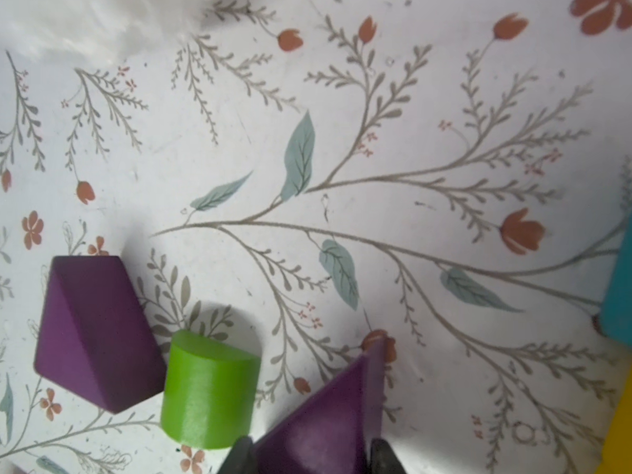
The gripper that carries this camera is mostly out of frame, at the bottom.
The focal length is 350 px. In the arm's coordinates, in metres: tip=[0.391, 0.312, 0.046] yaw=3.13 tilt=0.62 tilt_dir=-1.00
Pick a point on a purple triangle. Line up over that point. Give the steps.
Purple triangle: at (318, 431)
Spot straight below the gripper: (314, 461)
Error right in the image ≈ 0.001 m
Error up in the image ≈ 0.007 m
Image right, in the arm's axes = (cos(yaw), sin(yaw)) = (cos(3.13), sin(3.13)) = (-1.000, 0.012)
Image up, in the arm's axes = (-sin(yaw), cos(yaw)) = (-0.012, -1.000)
Move = error right × image right + error up × image up = 0.001 × (-1.000, 0.012) + 0.007 × (-0.012, -1.000) = (-0.001, -0.007) m
Goal = tip + move = (0.391, 0.312) + (-0.001, -0.007) = (0.390, 0.305) m
Length of the move = √((-0.001)² + (-0.007)²) = 0.007 m
Lined up before the move (within 0.02 m)? 0.007 < 0.02, so yes
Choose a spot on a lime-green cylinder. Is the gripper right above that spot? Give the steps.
Lime-green cylinder: at (209, 387)
Spot straight below the gripper: (314, 461)
Error right in the image ≈ -0.042 m
Error up in the image ≈ 0.012 m
Image right, in the arm's axes = (cos(yaw), sin(yaw)) = (cos(3.13), sin(3.13)) = (-1.000, 0.012)
Image up, in the arm's axes = (-sin(yaw), cos(yaw)) = (-0.012, -1.000)
Move = error right × image right + error up × image up = -0.042 × (-1.000, 0.012) + 0.012 × (-0.012, -1.000) = (0.042, -0.013) m
Goal = tip + move = (0.391, 0.312) + (0.042, -0.013) = (0.433, 0.299) m
Length of the move = √(0.042² + (-0.013)²) = 0.044 m
Lined up (within 0.02 m)? 0.044 ≥ 0.02, so no
